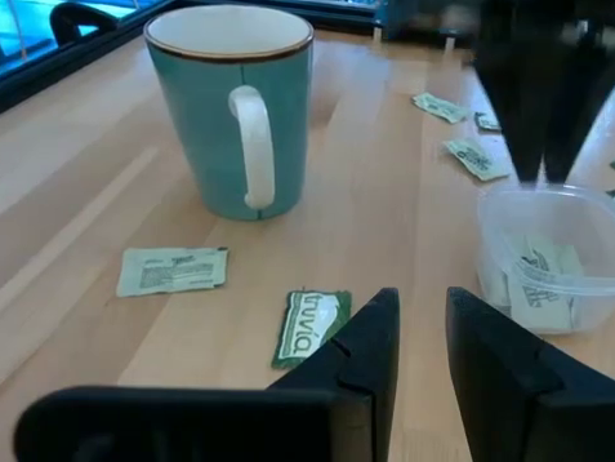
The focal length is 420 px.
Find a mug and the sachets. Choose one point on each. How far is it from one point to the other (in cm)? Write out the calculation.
Mug: at (232, 111), depth ≈ 22.5 cm
Sachets: at (172, 271), depth ≈ 25.4 cm
Gap in the image plane ≈ 10.1 cm
Depth gap = 25.4 - 22.5 = 2.9 cm
Total distance = √(gap in the image plane² + depth gap²) = √(10.1² + 2.9²) = 10.5 cm
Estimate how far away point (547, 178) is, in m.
0.25
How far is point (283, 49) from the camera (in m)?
0.22
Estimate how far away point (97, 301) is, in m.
0.23
